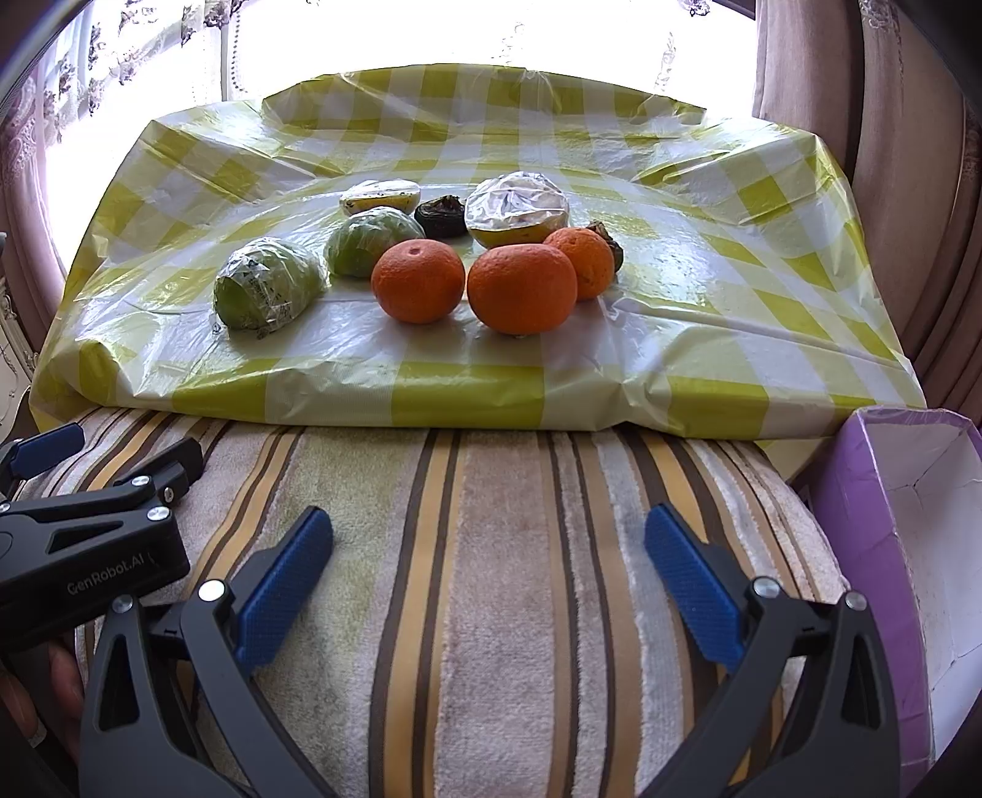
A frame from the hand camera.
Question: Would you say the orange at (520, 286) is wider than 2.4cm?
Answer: Yes.

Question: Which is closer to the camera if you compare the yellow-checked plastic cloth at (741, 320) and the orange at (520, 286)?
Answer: orange

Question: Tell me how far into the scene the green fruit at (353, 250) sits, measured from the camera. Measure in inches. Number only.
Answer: 7.1

